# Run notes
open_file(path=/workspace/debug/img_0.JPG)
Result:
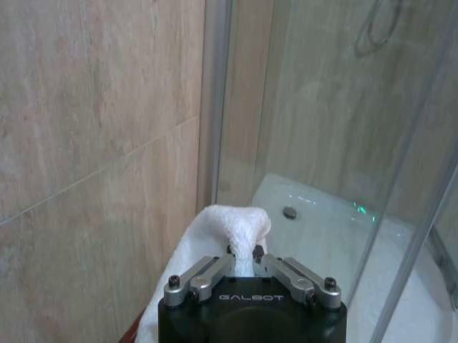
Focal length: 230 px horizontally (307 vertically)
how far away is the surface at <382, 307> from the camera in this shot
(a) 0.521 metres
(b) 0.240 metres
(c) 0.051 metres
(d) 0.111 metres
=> (a)
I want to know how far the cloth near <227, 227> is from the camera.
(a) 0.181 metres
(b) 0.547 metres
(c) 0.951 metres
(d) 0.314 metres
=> (a)
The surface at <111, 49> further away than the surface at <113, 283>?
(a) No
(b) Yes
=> (a)
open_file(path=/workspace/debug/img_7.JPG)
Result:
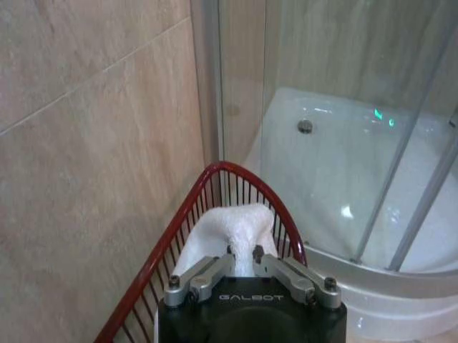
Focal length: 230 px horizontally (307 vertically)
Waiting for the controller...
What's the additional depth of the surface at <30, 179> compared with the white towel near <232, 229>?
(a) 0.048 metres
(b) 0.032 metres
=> (a)
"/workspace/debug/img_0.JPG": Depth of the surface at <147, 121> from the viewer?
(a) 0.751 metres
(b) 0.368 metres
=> (b)
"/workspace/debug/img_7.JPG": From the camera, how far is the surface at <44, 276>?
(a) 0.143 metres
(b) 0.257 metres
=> (b)
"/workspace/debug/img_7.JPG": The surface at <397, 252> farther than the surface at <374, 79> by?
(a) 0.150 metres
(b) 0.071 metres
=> (a)
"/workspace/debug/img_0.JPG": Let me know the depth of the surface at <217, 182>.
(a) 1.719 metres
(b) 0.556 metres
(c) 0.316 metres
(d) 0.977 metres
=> (b)
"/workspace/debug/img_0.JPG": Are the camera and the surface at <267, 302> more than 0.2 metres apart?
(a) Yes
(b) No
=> (b)
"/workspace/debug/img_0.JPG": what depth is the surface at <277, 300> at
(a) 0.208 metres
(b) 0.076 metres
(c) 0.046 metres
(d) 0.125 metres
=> (d)
